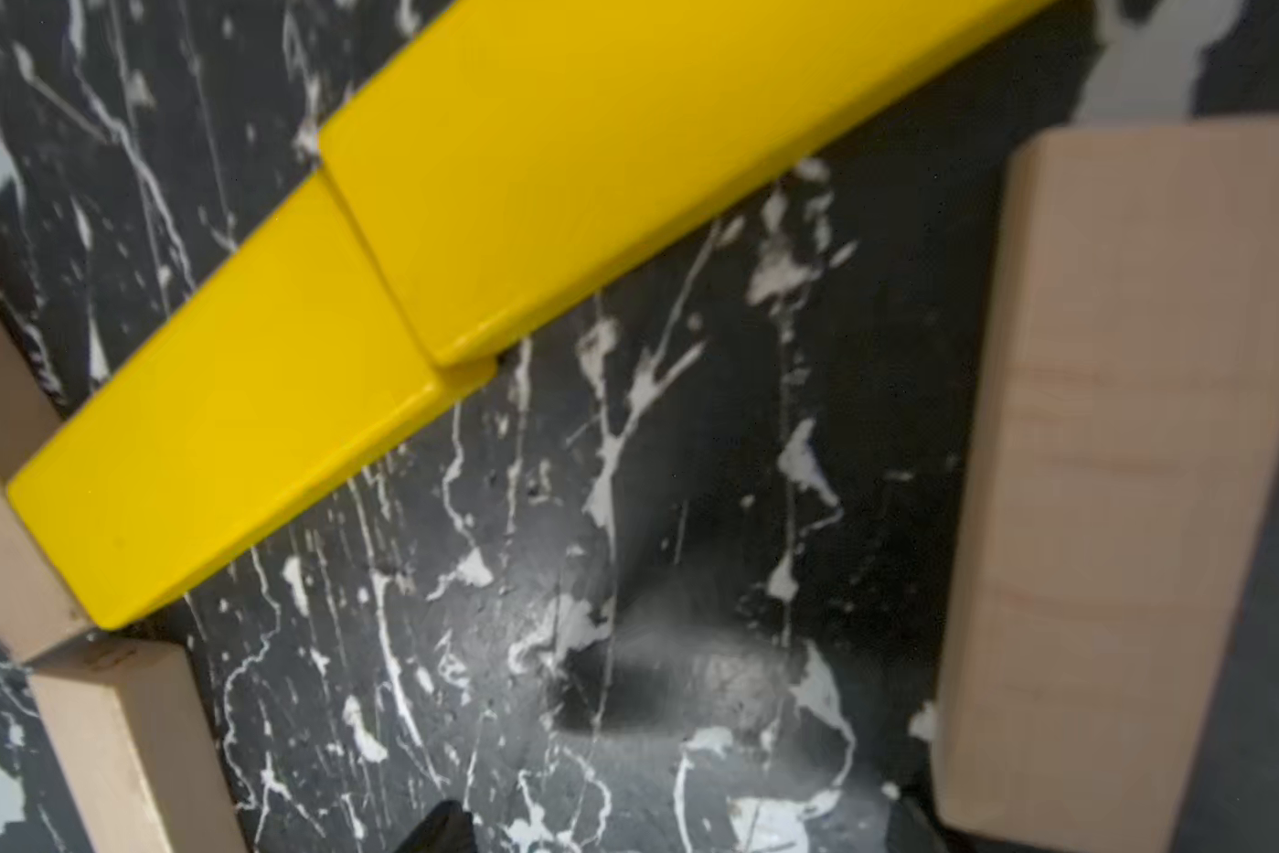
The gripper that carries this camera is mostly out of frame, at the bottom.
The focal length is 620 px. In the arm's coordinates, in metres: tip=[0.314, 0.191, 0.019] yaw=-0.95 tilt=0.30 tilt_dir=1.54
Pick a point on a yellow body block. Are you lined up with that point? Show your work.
Yellow body block: at (282, 381)
Spot straight below the gripper: (703, 785)
Gap right in the picture: about -0.053 m
Gap up in the picture: about 0.064 m
Picture right, in the arm's axes = (cos(yaw), sin(yaw)) = (cos(-0.95), sin(-0.95)) = (0.582, -0.813)
Picture up, in the arm's axes = (-sin(yaw), cos(yaw)) = (0.813, 0.582)
Move = gap right * picture right + gap up * picture up = -0.053 * (0.582, -0.813) + 0.064 * (0.813, 0.582) = (0.021, 0.080) m
New position = tip + move = (0.314, 0.191) + (0.021, 0.080) = (0.335, 0.271) m
Distance to move = sqrt(0.021^2 + 0.080^2) = 0.083 m
Lined up (within 0.02 m)? 0.083 >= 0.02, so no
